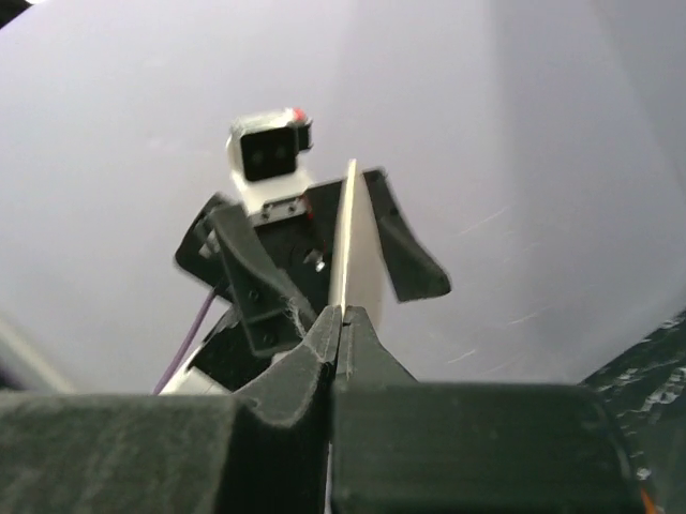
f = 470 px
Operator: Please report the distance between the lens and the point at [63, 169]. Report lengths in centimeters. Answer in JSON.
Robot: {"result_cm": 70.1}
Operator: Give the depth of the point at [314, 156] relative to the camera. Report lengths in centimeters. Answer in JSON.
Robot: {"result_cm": 71.4}
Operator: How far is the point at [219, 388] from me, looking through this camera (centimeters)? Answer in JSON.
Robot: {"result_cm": 40.4}
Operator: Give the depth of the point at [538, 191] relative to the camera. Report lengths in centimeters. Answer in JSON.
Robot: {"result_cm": 74.5}
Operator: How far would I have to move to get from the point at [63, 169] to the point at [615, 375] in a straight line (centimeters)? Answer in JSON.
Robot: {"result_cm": 91.9}
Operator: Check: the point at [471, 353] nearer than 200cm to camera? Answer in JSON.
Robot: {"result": true}
